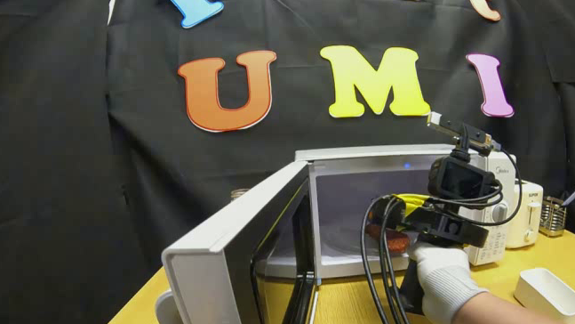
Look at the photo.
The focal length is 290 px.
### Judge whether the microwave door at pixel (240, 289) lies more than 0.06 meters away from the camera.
yep

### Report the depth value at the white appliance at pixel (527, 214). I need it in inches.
approximately 17 inches

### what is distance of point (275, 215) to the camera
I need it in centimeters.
approximately 20 centimeters

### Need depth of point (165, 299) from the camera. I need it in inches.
approximately 5 inches

